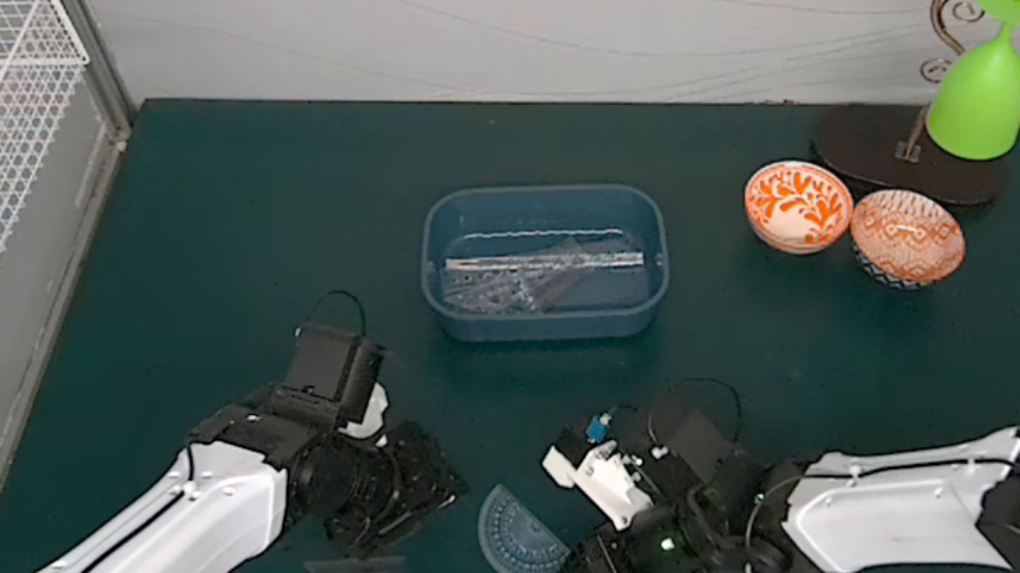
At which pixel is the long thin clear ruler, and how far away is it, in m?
(528, 262), 1.076 m
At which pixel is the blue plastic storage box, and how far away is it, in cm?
(500, 262), 107.8 cm
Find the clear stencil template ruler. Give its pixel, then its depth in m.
(520, 284), 1.064 m
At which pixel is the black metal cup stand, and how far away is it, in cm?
(887, 151), 117.3 cm
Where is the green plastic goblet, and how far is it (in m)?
(980, 105), 0.934 m
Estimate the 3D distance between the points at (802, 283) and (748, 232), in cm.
7.7
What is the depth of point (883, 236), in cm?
109.4
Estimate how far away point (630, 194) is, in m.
1.073
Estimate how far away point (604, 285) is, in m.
1.075
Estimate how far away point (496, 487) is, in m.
0.929
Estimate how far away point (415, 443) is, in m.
0.798
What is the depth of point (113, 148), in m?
1.263
